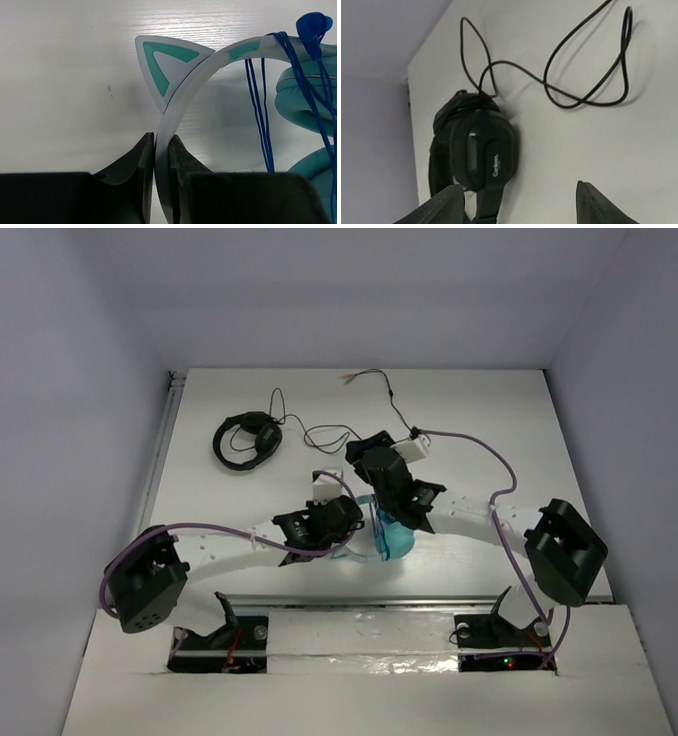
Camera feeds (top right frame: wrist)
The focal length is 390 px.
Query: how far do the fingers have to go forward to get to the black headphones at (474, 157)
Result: 167 mm.
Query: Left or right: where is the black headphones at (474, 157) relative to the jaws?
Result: Left.
